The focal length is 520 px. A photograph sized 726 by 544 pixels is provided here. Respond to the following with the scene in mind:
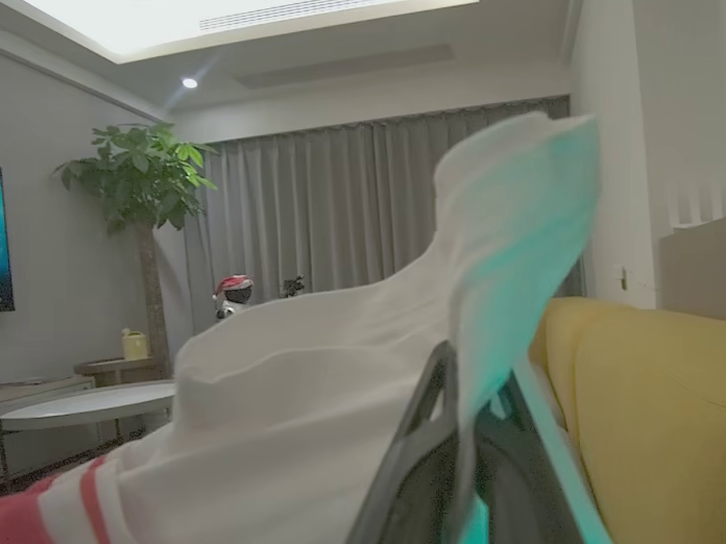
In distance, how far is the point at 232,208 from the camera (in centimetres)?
432.1

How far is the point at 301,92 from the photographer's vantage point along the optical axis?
13.442 ft

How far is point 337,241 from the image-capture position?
404.4 centimetres

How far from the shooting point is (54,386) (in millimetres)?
2730

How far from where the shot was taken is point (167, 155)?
11.835ft

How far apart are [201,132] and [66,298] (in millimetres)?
1679

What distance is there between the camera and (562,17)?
3.124m

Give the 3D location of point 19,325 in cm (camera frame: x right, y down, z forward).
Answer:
(-174.3, 28.7, 296.1)

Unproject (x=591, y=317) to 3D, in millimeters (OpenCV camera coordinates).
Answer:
(713, 139, 1512)

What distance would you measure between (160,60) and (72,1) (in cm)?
72.0

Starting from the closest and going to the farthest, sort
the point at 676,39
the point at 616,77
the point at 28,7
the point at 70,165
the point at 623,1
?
the point at 676,39
the point at 623,1
the point at 616,77
the point at 28,7
the point at 70,165

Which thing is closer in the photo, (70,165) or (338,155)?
(70,165)

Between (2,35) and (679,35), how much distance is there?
331.3 centimetres

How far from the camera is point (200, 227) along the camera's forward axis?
4.387m

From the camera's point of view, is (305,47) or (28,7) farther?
(305,47)

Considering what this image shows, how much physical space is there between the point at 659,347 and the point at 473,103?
3296mm

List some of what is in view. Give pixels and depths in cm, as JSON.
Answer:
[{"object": "plant", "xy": [140, 180], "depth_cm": 350.2}]

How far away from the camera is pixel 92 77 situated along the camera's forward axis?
370.0 centimetres
